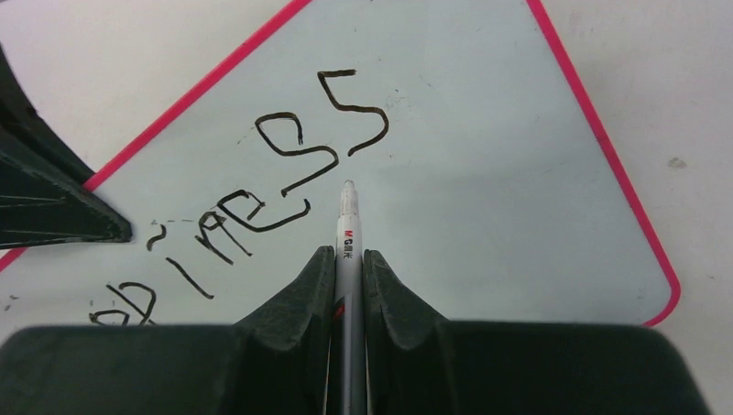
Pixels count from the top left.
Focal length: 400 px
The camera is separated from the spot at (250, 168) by 0.240 m.
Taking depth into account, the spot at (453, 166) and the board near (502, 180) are 0.031 m apart.
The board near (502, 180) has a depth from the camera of 0.238 m.
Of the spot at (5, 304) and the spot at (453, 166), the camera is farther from the spot at (5, 304).
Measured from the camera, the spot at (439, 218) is 0.245 m away.
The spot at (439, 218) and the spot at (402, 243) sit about 0.027 m from each other.
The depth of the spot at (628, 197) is 0.243 m.
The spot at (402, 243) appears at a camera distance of 0.251 m.
